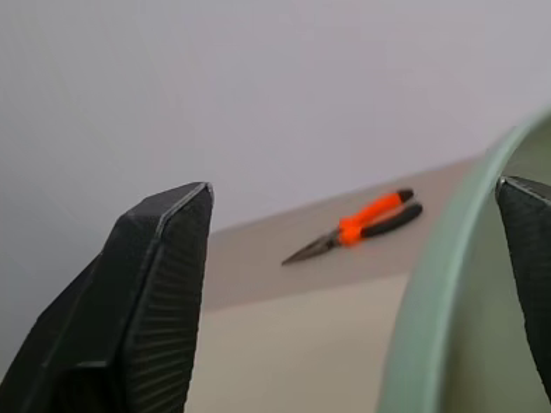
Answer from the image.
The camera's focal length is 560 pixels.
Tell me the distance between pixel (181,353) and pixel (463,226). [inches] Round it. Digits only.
2
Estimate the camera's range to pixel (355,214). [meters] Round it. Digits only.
0.62
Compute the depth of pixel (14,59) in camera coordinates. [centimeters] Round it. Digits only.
80
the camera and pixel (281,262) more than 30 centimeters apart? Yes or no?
Yes
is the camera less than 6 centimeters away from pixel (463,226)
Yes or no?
No
